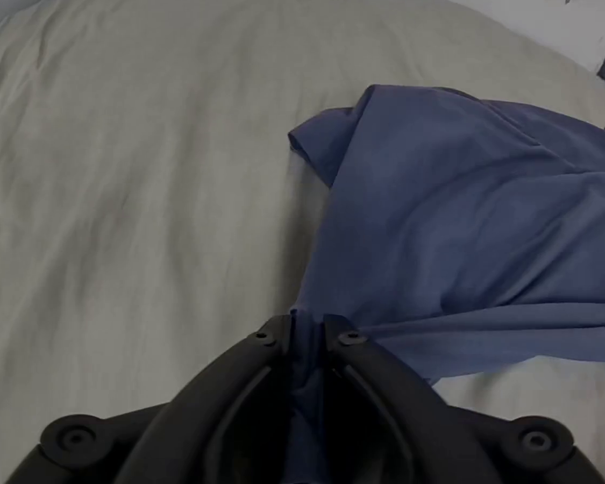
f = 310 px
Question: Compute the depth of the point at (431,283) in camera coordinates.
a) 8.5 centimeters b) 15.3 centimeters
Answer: b

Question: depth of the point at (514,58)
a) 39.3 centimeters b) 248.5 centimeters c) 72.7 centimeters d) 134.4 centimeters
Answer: a

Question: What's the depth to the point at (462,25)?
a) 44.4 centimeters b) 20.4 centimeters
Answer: a

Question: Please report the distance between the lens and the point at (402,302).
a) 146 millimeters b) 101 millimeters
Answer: a

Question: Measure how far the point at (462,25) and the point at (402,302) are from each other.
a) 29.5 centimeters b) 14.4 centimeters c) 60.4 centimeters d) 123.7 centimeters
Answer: c

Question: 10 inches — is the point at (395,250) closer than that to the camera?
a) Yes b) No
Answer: a

